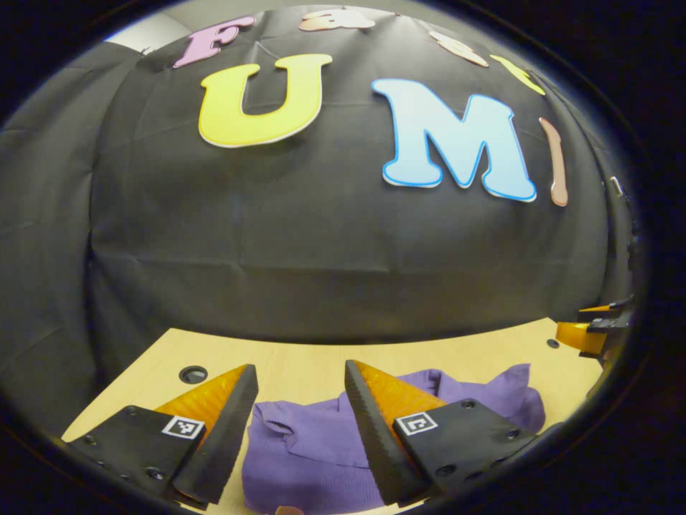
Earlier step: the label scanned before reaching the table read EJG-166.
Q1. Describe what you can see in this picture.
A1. Two black and orange gripper fingers reach over a purple piece of fabric on a pale wooden table, with colourful letter cutouts on a black cloth backdrop behind it.

Q2. What's the camera depth reading for the pale wooden desk near 299,360, in inches? Round it.
A2. approx. 17 inches

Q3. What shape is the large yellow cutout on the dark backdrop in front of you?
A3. It is shaped like the letter U.

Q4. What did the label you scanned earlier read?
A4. EJG-166

Q5. What is the depth value of the spot at 309,315, in inches? Round it.
A5. approx. 20 inches

Q6. So which is further, the spot at 296,410 or the spot at 175,348?
A6. the spot at 175,348

Q7. How far from the camera would you say the spot at 146,242 is, in inches? Round it.
A7. approx. 18 inches

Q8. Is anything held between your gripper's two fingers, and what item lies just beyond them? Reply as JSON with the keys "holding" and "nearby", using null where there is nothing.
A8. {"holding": null, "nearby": "purple cloth"}

